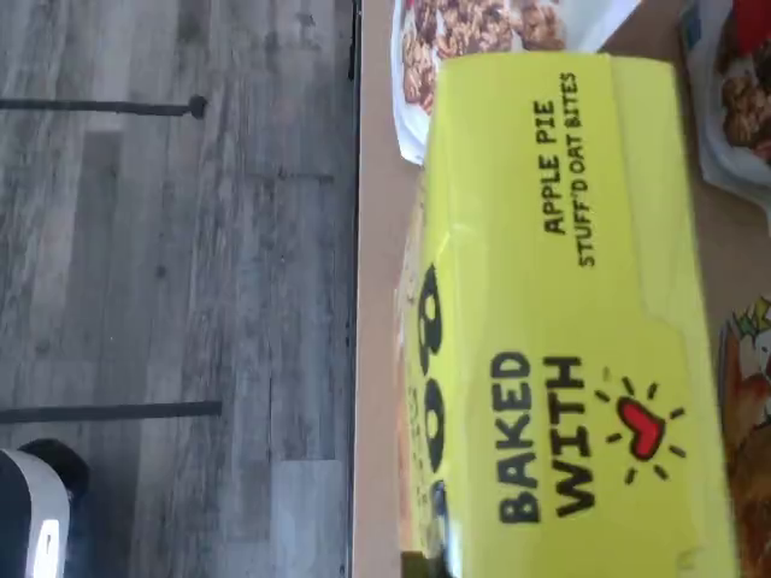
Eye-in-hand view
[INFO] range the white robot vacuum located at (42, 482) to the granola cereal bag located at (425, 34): 586 mm
